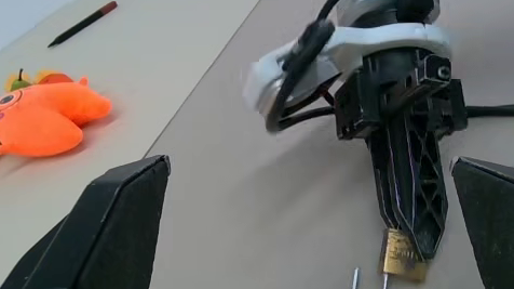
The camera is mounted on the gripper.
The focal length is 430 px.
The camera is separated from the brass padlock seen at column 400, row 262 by 21.9 centimetres.
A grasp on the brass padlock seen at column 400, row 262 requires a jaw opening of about 1.9 centimetres.
